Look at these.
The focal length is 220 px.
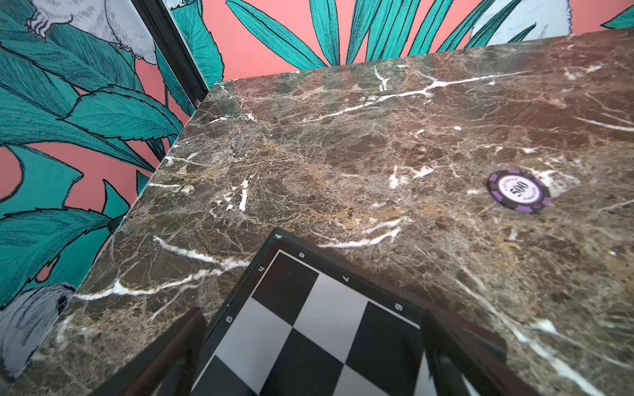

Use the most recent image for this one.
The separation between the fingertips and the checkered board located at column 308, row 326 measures 3 cm.
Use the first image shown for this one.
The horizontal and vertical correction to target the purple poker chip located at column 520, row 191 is 17 cm right and 1 cm up.
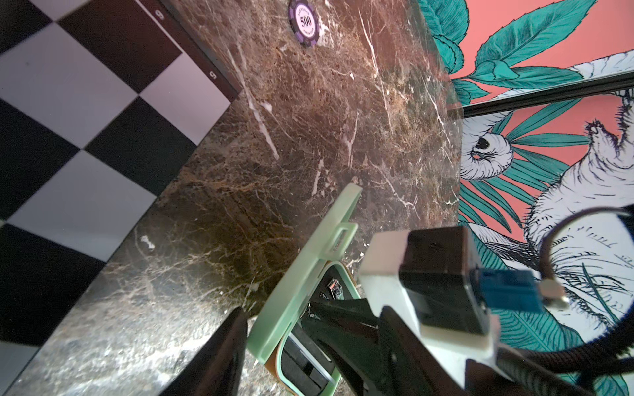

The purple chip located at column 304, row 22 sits 24 cm from the gripper's fingertips.
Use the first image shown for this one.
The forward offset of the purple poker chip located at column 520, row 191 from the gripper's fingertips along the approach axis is 10 cm.
